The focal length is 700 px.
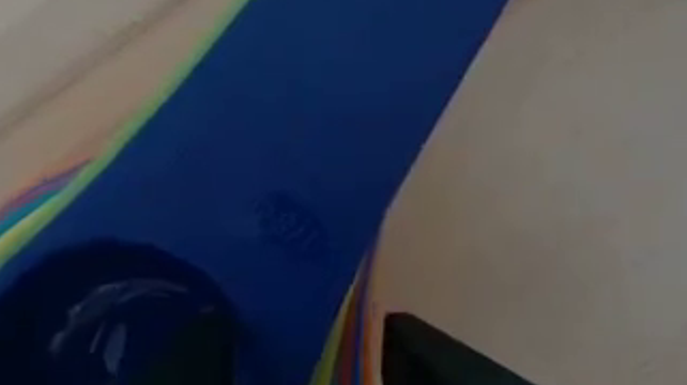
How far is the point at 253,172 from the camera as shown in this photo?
102 millimetres

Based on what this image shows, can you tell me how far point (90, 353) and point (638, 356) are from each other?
0.403 feet

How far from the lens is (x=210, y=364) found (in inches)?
3.24

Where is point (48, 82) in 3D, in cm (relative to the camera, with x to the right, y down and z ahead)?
(-7.8, -2.9, 17.7)

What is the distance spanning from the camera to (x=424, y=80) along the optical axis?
0.107 metres

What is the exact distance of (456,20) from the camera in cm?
10.9

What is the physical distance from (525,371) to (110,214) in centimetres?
11.0

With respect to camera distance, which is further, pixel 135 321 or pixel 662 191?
pixel 662 191

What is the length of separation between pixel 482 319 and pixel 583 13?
74 millimetres

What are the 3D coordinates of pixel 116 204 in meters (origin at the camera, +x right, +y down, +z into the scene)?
(-0.033, 0.002, 0.099)

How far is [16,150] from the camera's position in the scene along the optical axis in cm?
17.8

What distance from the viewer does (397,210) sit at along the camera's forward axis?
0.559 feet

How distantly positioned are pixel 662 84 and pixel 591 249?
40 millimetres

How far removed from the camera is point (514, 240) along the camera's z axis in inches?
6.63

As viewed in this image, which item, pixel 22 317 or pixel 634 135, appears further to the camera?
pixel 634 135

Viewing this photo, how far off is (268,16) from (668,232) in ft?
0.358

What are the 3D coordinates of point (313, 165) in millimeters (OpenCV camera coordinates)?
(-5, -4, 103)

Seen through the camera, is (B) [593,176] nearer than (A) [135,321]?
No

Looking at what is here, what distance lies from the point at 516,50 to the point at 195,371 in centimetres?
11.9

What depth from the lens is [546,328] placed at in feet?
0.549

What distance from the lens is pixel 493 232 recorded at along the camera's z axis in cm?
16.9
